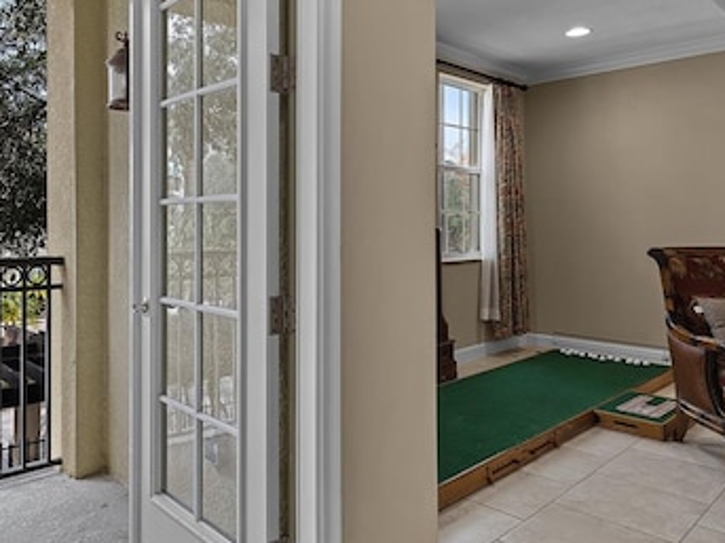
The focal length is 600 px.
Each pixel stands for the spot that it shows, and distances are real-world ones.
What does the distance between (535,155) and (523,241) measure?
2.81 ft

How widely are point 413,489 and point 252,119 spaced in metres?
1.12

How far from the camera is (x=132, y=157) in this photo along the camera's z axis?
195 cm

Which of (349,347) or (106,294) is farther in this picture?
(106,294)

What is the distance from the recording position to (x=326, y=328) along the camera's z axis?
146cm

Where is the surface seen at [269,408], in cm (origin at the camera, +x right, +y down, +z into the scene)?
(-25, 35, 153)

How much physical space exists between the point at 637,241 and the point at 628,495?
3058 mm

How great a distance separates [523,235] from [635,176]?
1.01m

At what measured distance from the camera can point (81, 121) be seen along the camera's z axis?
96.8 inches

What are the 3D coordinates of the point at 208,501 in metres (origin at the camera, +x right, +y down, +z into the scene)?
(-0.46, 0.67, 1.74)

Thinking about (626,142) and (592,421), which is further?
(626,142)

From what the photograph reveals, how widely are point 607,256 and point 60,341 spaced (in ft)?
15.1

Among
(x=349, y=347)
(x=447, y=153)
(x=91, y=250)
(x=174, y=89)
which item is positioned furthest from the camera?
(x=447, y=153)

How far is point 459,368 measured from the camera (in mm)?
5014

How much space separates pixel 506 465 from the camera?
9.99 feet

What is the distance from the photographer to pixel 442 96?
17.1 ft

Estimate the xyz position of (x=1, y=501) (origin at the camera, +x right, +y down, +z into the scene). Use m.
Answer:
(-1.48, 0.94, 2.30)

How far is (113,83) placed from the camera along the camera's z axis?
2.24 metres

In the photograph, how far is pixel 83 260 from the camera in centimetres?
253

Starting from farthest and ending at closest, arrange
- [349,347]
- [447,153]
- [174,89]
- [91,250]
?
[447,153] > [91,250] > [174,89] > [349,347]

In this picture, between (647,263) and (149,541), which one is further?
(647,263)

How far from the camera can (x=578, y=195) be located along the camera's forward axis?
5697 mm

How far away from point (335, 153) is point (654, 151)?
4.60 m
